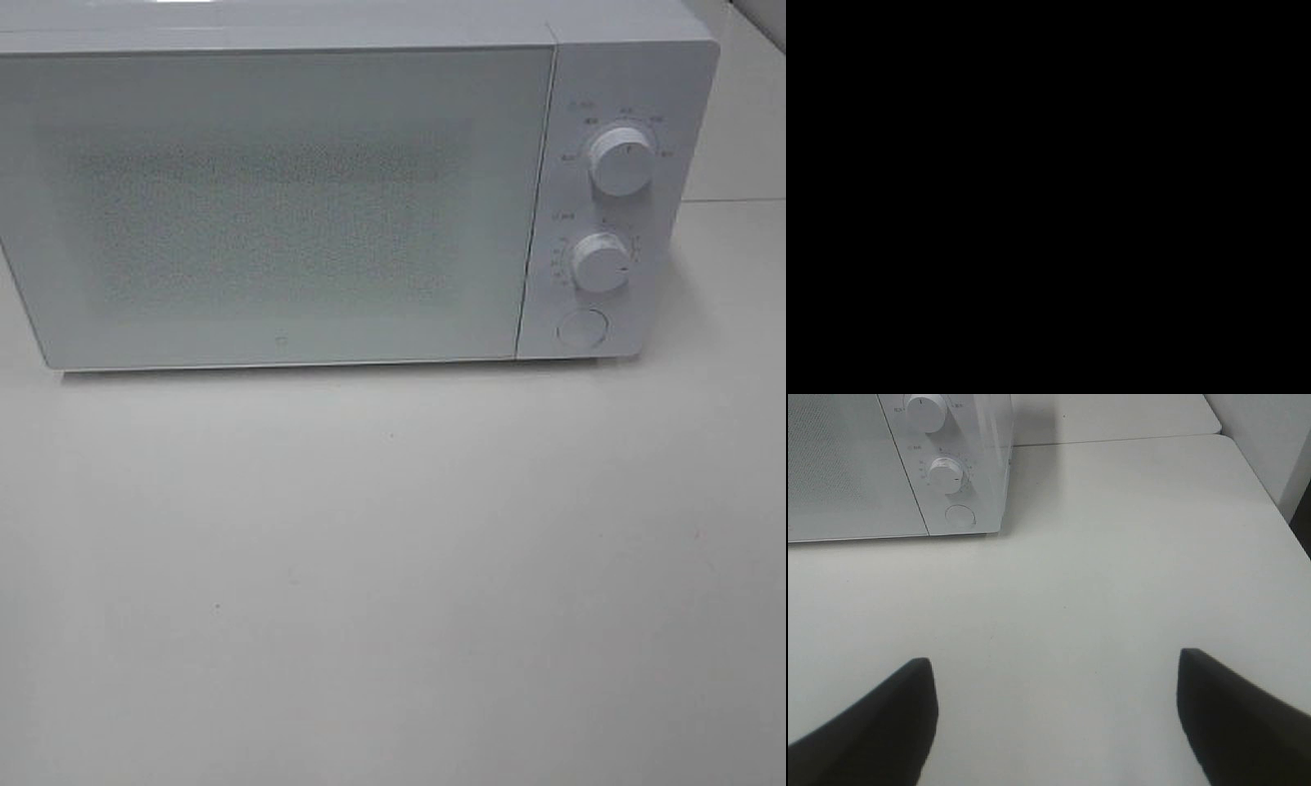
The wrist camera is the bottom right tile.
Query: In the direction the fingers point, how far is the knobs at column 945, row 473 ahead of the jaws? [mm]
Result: 352mm
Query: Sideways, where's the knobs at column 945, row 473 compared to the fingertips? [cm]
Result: left by 10.5cm
